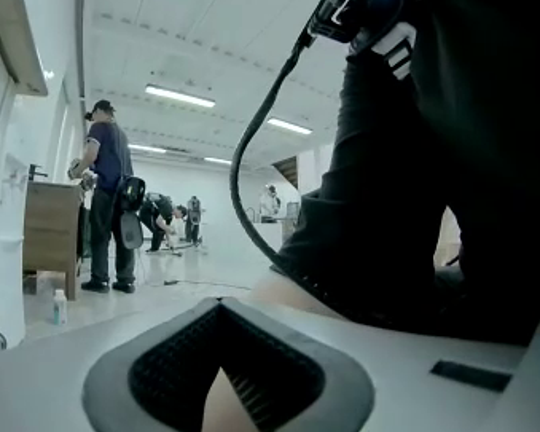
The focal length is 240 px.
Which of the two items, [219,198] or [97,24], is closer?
[97,24]

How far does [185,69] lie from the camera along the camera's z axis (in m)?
2.976

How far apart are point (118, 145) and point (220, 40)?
2.068 meters

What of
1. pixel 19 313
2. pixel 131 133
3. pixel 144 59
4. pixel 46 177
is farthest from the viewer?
pixel 131 133

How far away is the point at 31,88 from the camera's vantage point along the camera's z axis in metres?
0.240

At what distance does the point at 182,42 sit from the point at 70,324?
311.4 centimetres

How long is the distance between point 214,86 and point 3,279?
384.5 centimetres

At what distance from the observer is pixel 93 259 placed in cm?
140.0

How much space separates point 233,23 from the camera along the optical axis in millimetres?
2256

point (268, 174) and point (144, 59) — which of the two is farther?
point (268, 174)

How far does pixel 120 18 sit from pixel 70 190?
227.8 centimetres

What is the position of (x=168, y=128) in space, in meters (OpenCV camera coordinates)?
(-2.099, -1.827, 4.488)

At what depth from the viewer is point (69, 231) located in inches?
44.85

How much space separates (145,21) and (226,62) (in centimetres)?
119.6

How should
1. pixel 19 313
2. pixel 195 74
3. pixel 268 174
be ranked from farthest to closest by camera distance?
pixel 268 174 → pixel 195 74 → pixel 19 313

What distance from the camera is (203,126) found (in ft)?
15.307

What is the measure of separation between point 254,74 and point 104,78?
2.412m

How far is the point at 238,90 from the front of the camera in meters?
3.703

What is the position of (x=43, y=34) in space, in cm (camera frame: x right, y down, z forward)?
(-153.2, -125.3, 91.5)

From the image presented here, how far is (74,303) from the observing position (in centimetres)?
112.6

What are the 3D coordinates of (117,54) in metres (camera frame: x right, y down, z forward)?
(-2.019, -2.190, 2.393)

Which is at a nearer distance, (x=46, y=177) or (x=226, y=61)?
(x=46, y=177)

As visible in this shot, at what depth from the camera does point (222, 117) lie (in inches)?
180.72
